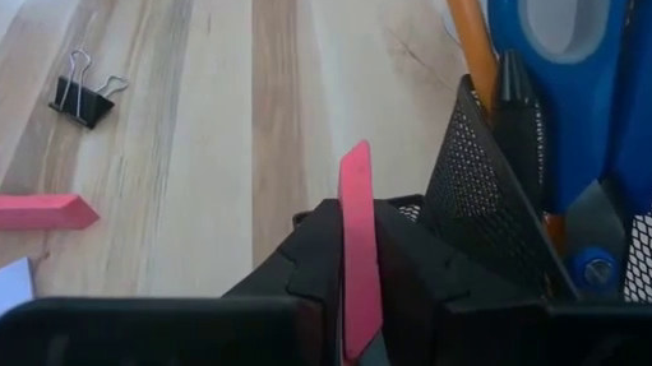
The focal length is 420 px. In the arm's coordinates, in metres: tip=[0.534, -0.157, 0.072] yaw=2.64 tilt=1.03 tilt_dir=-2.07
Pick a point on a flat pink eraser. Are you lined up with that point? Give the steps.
Flat pink eraser: at (356, 245)
Going straight down, the gripper lands at: (354, 212)
Error right in the image ≈ -0.001 m
Error up in the image ≈ -0.014 m
Image right, in the arm's axes = (cos(yaw), sin(yaw)) = (cos(2.64), sin(2.64)) = (-0.877, 0.481)
Image up, in the arm's axes = (-sin(yaw), cos(yaw)) = (-0.481, -0.877)
Move = error right × image right + error up × image up = -0.001 × (-0.877, 0.481) + (-0.014) × (-0.481, -0.877) = (0.008, 0.012) m
Target = tip + move = (0.534, -0.157) + (0.008, 0.012) = (0.542, -0.145) m
Length of the move = √(0.008² + 0.012²) = 0.014 m
Lined up (within 0.02 m)? 0.014 < 0.02, so yes
